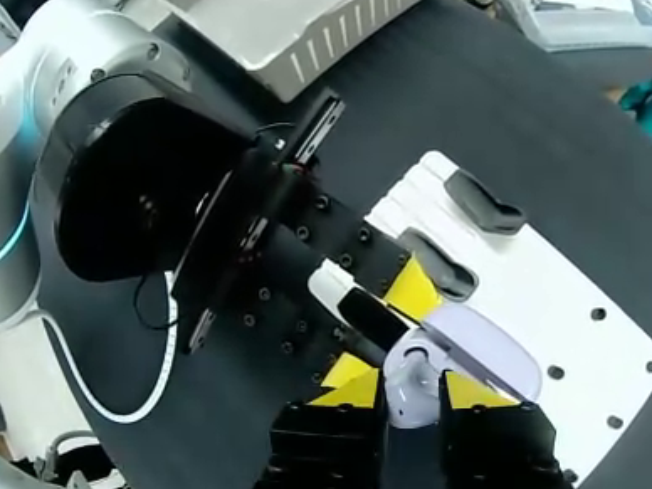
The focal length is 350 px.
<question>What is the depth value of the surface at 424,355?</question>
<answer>10.4 centimetres</answer>
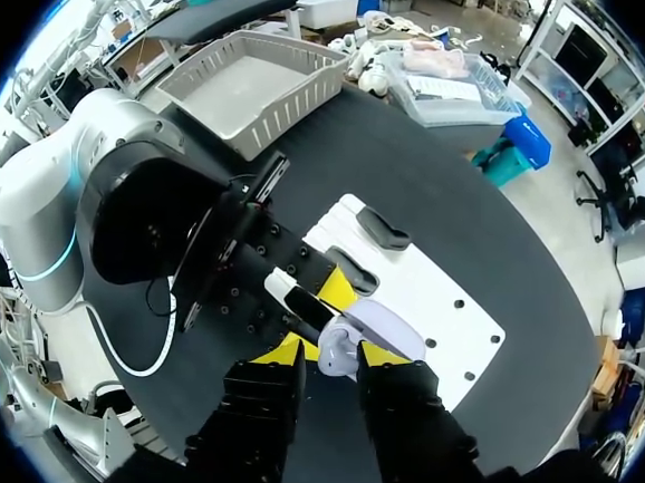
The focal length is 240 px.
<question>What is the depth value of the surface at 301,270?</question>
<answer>12.4 centimetres</answer>
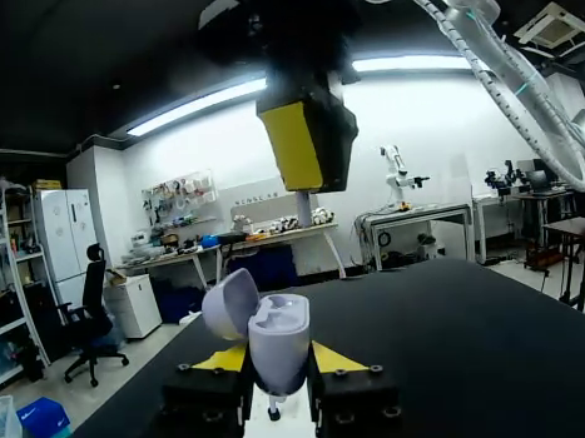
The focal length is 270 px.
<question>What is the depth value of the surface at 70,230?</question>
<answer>234.3 centimetres</answer>
